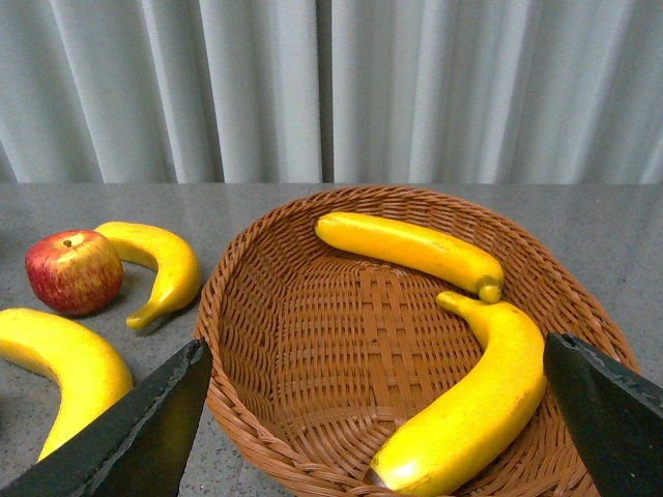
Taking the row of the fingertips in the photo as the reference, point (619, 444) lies below it.
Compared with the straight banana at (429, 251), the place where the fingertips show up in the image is lower.
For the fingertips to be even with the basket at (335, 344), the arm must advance 163 mm.
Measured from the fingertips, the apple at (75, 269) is 326 mm away.
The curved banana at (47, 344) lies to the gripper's left.
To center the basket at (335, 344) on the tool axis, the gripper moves 6 mm left and 148 mm down.
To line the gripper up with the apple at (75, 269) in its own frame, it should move 222 mm left and 112 mm down.
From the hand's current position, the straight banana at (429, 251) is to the right.
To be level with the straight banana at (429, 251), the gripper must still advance 244 mm.
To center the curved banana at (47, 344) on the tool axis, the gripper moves 206 mm left and 127 mm down.
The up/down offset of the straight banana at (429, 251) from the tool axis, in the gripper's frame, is 112 mm down.
